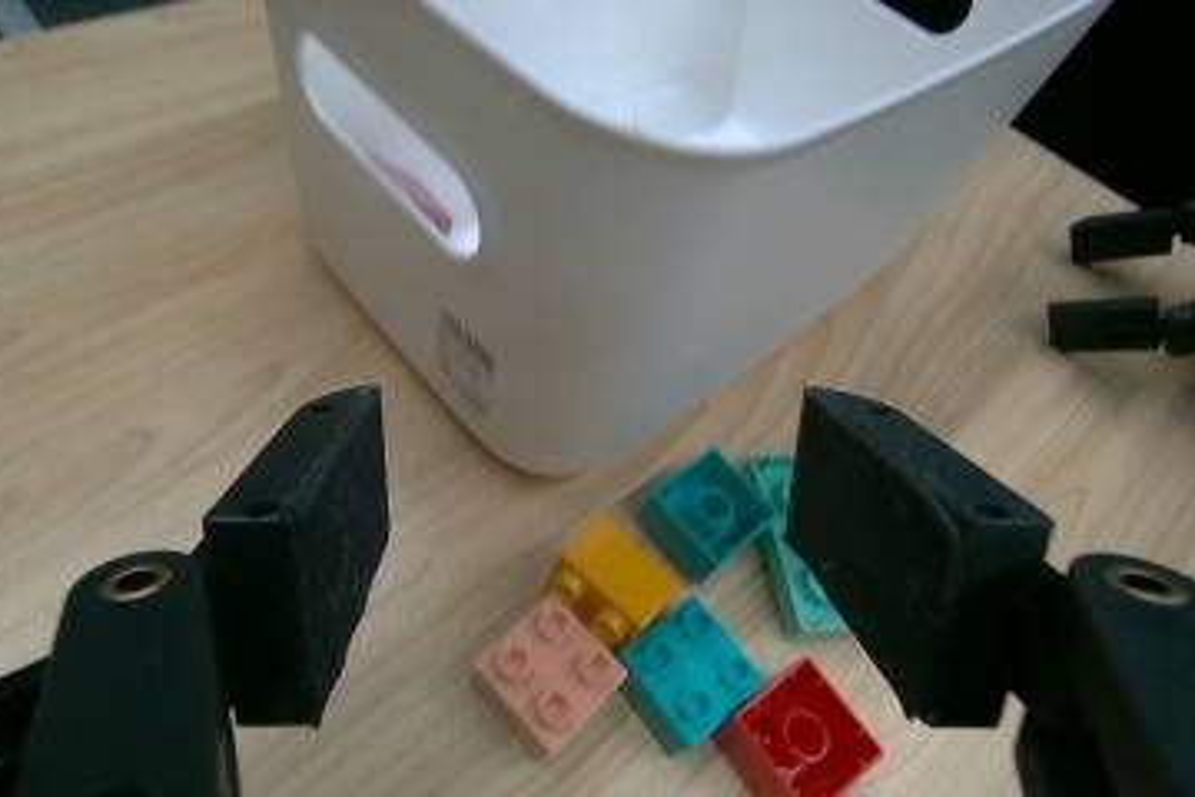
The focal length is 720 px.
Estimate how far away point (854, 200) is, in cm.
19.5
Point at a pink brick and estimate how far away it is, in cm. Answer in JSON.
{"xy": [552, 675], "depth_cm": 20.0}
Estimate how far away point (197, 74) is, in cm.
34.9
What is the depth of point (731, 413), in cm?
28.7
